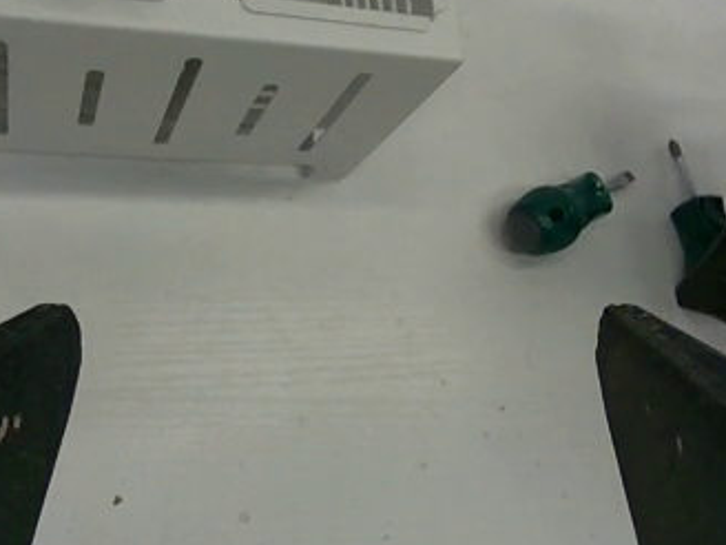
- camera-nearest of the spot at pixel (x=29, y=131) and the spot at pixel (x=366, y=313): the spot at pixel (x=29, y=131)
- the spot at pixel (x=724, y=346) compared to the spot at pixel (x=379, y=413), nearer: the spot at pixel (x=379, y=413)
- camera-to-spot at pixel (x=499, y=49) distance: 47.3 centimetres
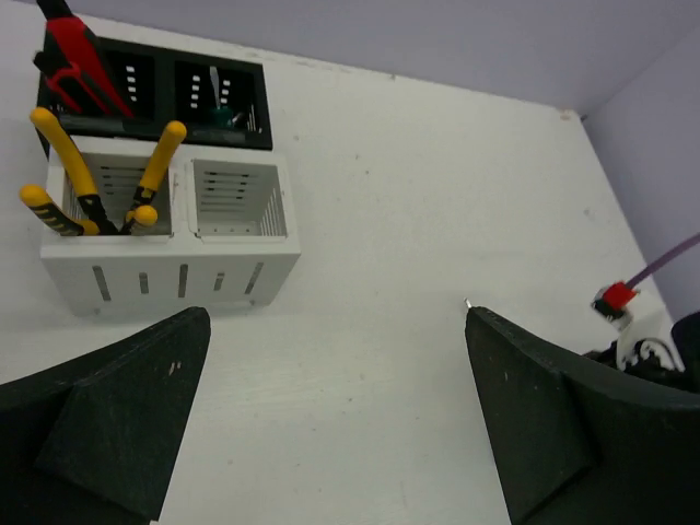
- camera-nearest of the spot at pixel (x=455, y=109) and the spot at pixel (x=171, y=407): the spot at pixel (x=171, y=407)
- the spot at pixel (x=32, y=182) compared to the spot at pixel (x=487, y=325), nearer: the spot at pixel (x=487, y=325)
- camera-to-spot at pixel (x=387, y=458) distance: 44.6 centimetres
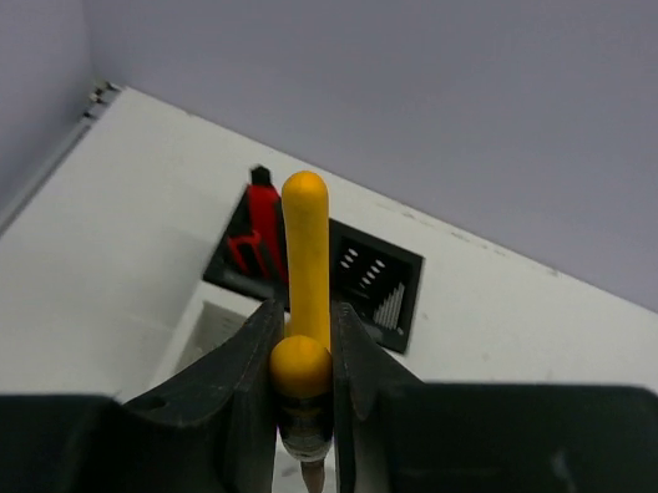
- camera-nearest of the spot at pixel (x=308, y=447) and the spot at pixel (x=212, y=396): the spot at pixel (x=212, y=396)
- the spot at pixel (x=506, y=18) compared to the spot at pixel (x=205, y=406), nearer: the spot at pixel (x=205, y=406)
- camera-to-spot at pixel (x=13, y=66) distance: 47.4 centimetres
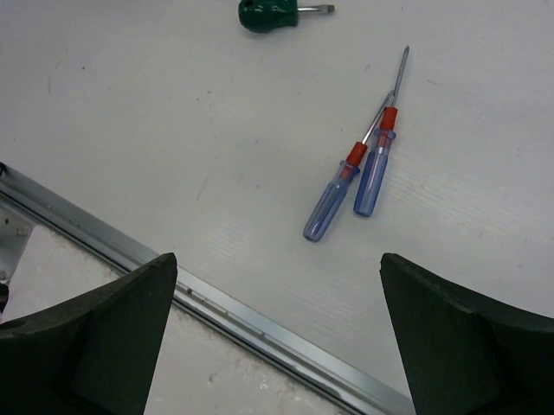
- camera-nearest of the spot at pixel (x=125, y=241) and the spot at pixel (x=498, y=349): the spot at pixel (x=498, y=349)
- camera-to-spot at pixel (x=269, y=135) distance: 35.1 centimetres
